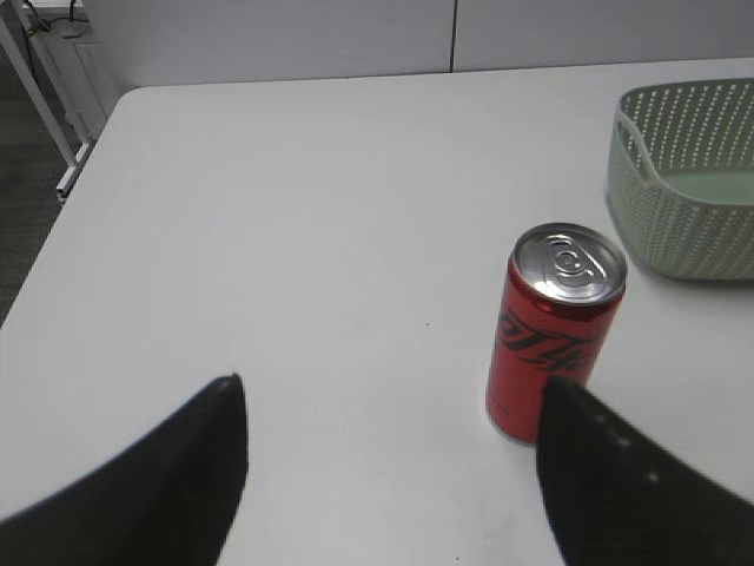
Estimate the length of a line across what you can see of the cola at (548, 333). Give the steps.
Real span ≈ 5.2 cm
Edges: (497, 324), (602, 343)
Span in pixels = √((602 − 497)² + (343 − 324)²) = 107 px
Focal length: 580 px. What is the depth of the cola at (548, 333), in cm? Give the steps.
Depth = focal length × real span / span in pixels = 580 × 5.2 / 107 = 28.2 cm
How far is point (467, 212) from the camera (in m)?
0.517
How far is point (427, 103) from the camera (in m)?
0.638
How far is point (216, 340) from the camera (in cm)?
41.5
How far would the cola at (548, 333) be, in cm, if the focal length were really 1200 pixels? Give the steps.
Depth = focal length × real span / span in pixels = 1200 × 5.2 / 107 = 58.3 cm
